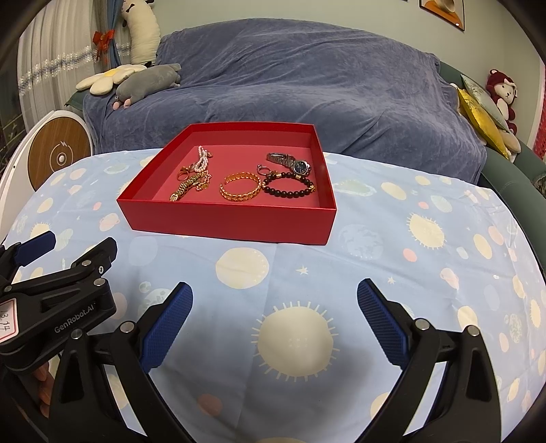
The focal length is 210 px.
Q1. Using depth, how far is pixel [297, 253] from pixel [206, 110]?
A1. 79.4 cm

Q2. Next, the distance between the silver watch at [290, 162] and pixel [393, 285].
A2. 23.0 cm

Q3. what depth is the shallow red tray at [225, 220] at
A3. 20.0 cm

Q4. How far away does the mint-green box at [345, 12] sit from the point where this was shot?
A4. not visible

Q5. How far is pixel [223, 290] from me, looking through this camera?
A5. 17.7 cm

